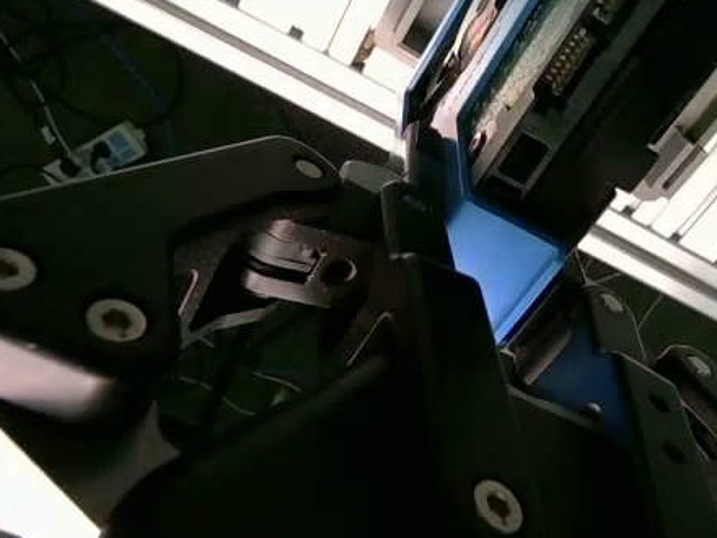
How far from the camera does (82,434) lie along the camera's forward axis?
0.232ft

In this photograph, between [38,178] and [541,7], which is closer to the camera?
[541,7]

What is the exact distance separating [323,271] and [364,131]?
30.0 cm

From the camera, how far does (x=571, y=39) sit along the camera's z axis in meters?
0.114

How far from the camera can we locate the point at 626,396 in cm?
9.3

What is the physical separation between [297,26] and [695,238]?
289 millimetres

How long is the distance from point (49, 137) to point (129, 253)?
56.88 inches

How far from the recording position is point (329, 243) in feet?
0.356

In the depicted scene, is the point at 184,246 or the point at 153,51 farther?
the point at 153,51

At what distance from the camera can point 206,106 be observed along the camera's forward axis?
50.87 inches

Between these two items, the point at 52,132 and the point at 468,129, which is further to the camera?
the point at 52,132

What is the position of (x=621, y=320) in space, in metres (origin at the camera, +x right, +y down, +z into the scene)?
(0.050, 0.010, 0.119)

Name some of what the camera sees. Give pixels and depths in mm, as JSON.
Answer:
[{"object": "disk", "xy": [561, 25], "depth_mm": 119}]

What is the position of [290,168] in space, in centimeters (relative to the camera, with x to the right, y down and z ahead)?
(-1.1, -1.7, 10.8)

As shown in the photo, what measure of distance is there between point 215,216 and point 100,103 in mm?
1354

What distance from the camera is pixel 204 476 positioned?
0.065 metres

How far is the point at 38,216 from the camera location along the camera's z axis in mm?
79

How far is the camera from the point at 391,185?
0.386ft
